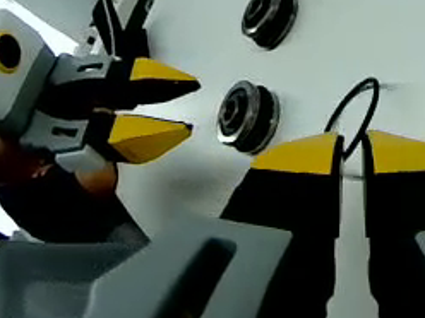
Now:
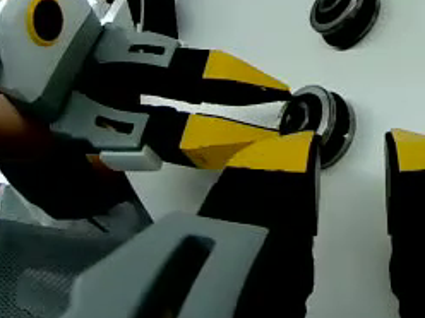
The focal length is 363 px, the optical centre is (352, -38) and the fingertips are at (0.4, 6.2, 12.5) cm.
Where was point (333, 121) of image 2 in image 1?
[257, 109]
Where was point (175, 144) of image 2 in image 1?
[106, 140]
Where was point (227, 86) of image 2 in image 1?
[148, 85]
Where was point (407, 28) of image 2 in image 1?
[324, 25]
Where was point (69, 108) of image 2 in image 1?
[32, 123]
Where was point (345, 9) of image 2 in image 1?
[265, 13]
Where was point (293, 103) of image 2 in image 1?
[227, 97]
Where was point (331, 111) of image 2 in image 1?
[256, 100]
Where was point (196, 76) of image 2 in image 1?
[125, 80]
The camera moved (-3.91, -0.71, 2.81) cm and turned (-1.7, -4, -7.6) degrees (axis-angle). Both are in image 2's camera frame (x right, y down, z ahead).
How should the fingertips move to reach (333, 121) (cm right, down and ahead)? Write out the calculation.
Match in image 1: (257, 109)
Lens distortion: too large to triangulate
Estimated depth ≈ 15.6 cm
Right of the camera ≈ -0.9 cm
Down from the camera ≈ 7.4 cm
From the fingertips = (right, down, depth) − fingertips = (-0.9, 7.4, 15.6) − (0.4, 6.2, 12.5) = (-1.3, 1.2, 3.1) cm
Between the fingers? no
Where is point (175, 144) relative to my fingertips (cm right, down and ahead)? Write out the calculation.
Match in image 1: (106, 140)
Lens distortion: too large to triangulate
Estimated depth ≈ 13.7 cm
Right of the camera ≈ -8.1 cm
Down from the camera ≈ 8.4 cm
From the fingertips = (right, down, depth) − fingertips = (-8.1, 8.4, 13.7) − (0.4, 6.2, 12.5) = (-8.5, 2.2, 1.2) cm
Between the fingers? no
